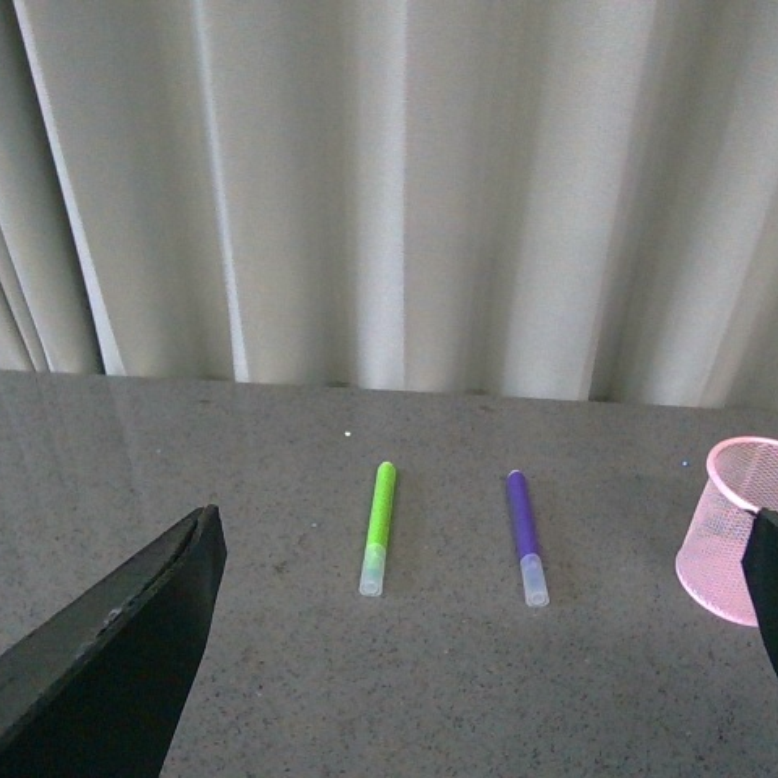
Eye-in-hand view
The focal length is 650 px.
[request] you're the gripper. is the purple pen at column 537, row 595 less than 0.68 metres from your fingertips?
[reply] Yes.
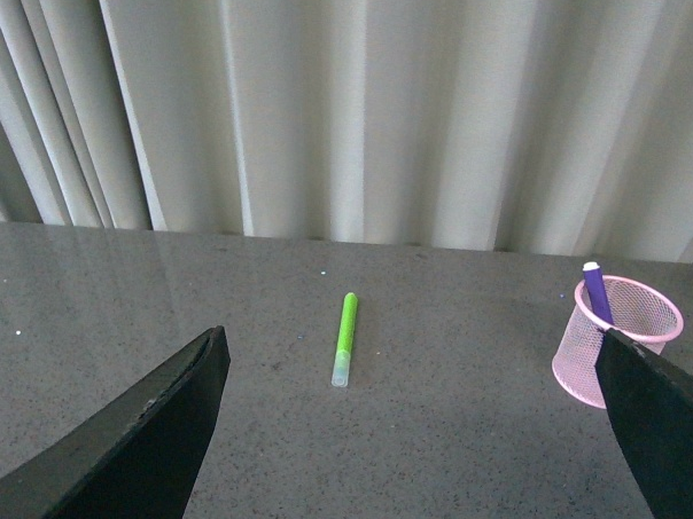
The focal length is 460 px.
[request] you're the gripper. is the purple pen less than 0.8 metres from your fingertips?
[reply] Yes.
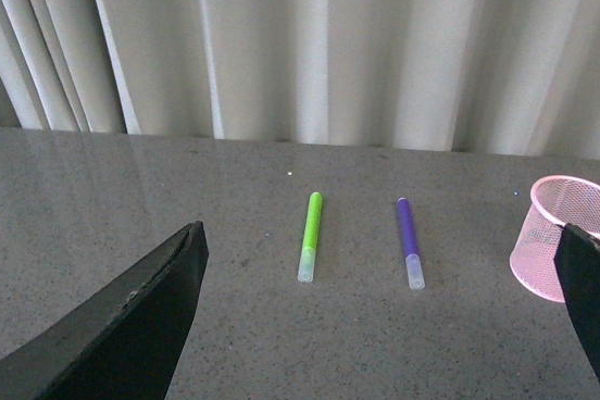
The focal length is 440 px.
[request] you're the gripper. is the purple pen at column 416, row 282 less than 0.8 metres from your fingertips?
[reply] Yes.
